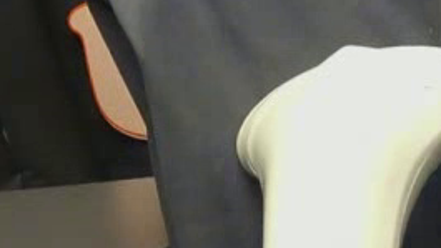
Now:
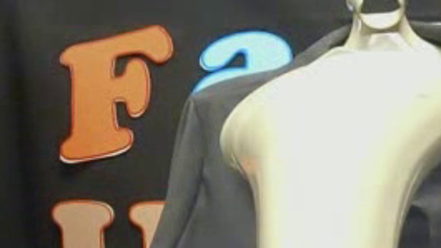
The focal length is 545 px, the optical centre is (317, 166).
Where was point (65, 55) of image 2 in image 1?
out of view
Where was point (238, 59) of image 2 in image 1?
out of view
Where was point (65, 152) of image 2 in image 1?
out of view
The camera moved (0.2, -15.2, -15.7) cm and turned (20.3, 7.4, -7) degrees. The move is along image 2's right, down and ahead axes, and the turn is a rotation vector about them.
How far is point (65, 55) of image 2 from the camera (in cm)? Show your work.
In image 1: out of view, so can't triangulate
Depth ≈ 118.9 cm
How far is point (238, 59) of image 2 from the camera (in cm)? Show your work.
In image 1: out of view, so can't triangulate
Depth ≈ 116.1 cm
